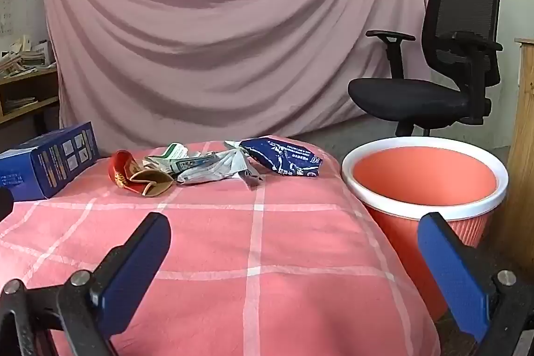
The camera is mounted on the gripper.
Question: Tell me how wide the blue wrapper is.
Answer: 1.6 inches

